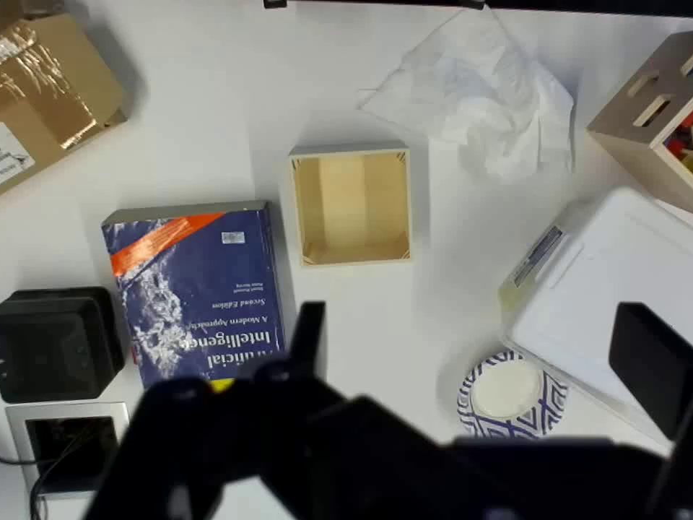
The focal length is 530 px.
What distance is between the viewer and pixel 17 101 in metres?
0.553

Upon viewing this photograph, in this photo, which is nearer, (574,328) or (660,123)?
(660,123)

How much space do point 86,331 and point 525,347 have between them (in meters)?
0.497

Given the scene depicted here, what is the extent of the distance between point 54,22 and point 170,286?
0.293 metres

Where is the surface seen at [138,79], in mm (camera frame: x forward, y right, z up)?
(603, -232, 201)

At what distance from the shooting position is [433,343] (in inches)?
28.22

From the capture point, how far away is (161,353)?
0.662 metres

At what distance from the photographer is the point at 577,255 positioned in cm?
54.6

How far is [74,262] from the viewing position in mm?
675

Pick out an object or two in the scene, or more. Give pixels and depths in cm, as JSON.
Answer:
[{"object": "small wooden box", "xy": [354, 209], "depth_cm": 65.2}, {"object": "patterned bowl", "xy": [509, 397], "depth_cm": 72.7}, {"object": "shape sorter", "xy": [652, 144], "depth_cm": 49.3}, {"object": "lidded plastic bin", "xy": [652, 281], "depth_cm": 55.6}]

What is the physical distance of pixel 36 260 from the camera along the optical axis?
67.3 centimetres

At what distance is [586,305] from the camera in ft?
1.850

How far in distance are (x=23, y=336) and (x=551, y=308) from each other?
0.588 meters

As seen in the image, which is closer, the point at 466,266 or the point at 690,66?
the point at 690,66

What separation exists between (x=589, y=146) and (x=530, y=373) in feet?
1.003

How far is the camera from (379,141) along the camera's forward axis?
0.626 meters

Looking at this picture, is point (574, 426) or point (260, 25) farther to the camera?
point (574, 426)

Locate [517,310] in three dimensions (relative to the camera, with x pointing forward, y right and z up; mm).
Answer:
(577, 189, -56)
